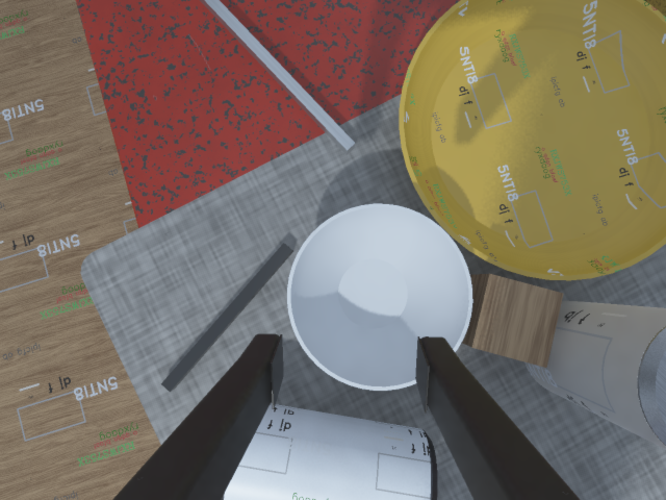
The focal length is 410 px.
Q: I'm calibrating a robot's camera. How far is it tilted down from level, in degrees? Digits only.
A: 86
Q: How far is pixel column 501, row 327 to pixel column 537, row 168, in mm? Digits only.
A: 126
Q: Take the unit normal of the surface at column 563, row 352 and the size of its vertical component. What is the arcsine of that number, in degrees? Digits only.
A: 0
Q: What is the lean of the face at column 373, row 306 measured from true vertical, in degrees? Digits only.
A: 90
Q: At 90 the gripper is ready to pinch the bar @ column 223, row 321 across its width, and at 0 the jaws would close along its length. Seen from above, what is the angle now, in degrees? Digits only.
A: 50
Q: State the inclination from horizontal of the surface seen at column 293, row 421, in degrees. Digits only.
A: 68
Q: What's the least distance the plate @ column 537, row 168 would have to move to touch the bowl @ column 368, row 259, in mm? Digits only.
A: 15
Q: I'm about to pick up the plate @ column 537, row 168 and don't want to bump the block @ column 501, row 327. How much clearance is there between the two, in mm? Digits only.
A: 7
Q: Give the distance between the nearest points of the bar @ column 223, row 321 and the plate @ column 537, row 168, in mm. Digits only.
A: 95
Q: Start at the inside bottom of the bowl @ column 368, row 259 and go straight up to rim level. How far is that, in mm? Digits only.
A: 45
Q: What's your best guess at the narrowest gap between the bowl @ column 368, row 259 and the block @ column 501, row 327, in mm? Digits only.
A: 8
